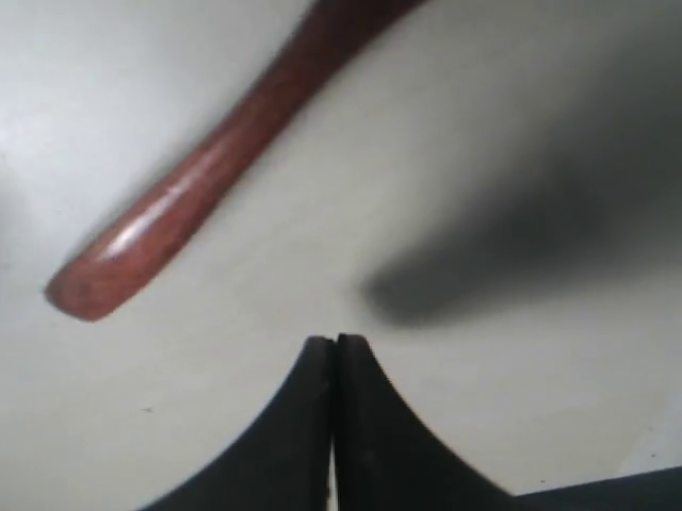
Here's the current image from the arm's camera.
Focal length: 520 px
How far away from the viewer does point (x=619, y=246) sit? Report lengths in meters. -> 0.107 m
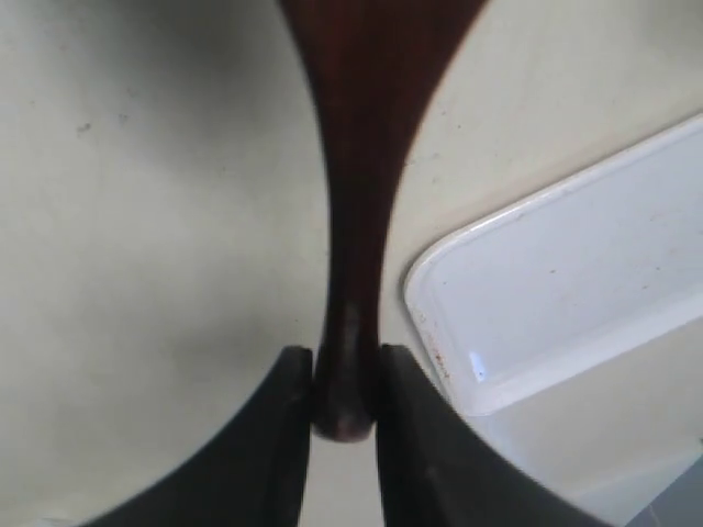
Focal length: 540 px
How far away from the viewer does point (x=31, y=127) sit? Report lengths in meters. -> 0.147 m
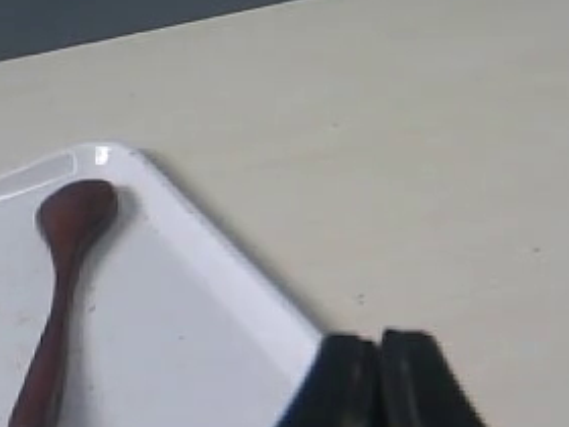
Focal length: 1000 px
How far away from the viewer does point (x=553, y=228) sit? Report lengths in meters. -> 0.429 m
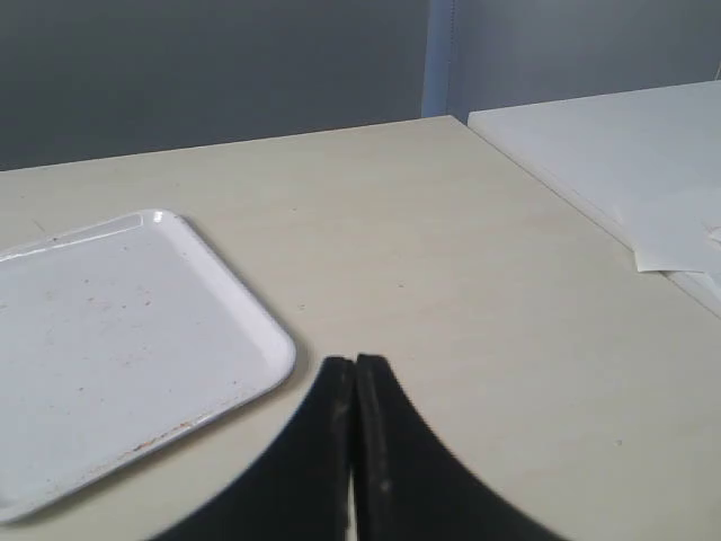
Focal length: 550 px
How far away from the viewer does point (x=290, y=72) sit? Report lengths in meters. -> 0.893 m
